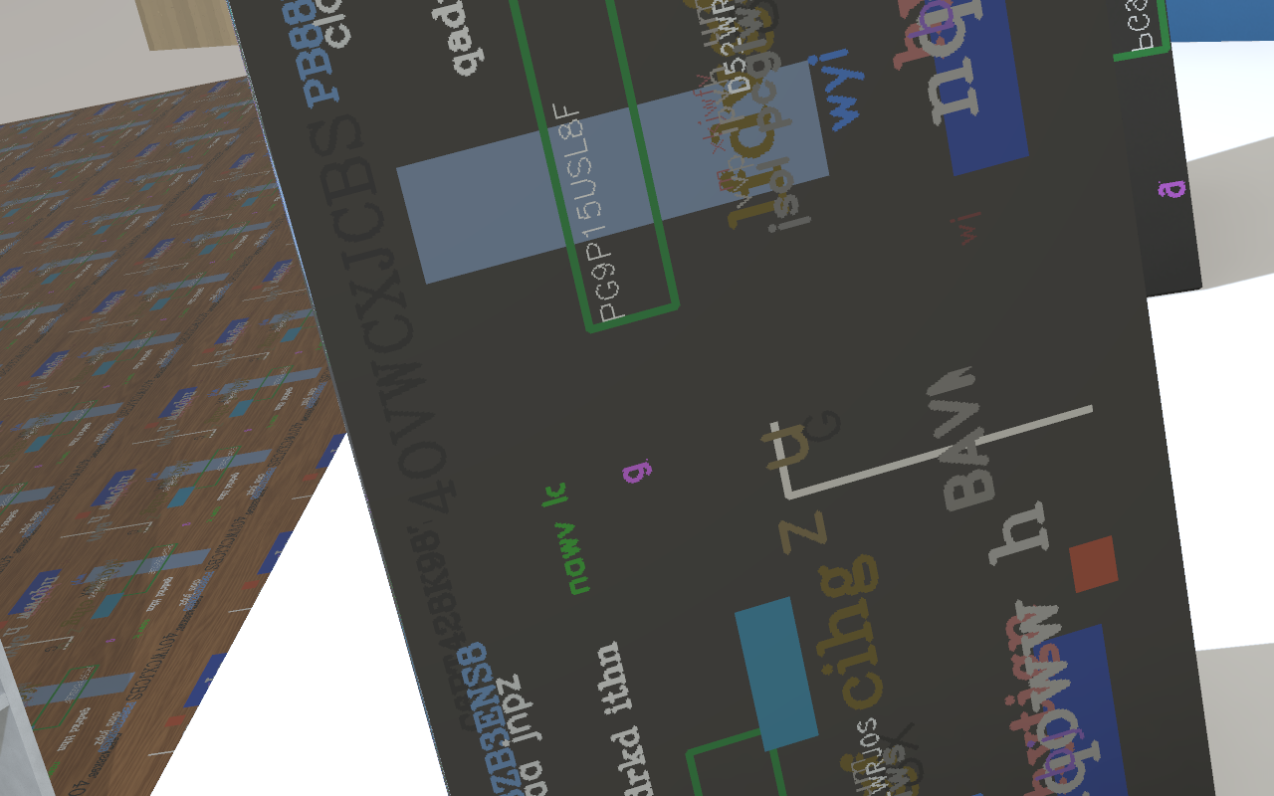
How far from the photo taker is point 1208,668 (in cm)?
34.2

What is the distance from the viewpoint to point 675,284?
25.2 centimetres

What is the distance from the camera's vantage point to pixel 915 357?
261 millimetres

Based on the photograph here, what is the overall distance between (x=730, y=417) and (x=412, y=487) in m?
0.038

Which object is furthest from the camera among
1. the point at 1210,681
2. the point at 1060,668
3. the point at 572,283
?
the point at 1210,681

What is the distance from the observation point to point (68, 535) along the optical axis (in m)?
2.544

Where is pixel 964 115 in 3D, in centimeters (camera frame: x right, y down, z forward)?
(3.8, -3.3, 25.4)

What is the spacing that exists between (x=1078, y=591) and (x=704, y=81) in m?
0.083

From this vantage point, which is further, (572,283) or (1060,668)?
(1060,668)

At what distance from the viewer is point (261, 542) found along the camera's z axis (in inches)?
94.32

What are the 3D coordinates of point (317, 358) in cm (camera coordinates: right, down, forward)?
(-43.6, -5.4, 297.9)

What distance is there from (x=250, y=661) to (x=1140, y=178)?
22.3 cm

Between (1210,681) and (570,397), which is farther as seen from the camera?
(1210,681)

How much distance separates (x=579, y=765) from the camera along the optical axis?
0.268 metres

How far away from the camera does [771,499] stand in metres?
0.263

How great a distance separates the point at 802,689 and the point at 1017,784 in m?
0.034

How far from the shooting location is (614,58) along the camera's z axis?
24.3 cm

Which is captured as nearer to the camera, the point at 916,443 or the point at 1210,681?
the point at 916,443

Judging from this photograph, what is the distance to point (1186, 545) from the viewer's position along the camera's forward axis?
0.381m

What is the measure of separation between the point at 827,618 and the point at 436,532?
0.050m

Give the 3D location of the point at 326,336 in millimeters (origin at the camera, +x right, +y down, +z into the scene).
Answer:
(-35, -7, 245)

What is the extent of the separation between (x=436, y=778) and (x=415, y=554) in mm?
115

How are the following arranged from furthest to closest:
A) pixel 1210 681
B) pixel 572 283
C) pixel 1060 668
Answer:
pixel 1210 681 → pixel 1060 668 → pixel 572 283
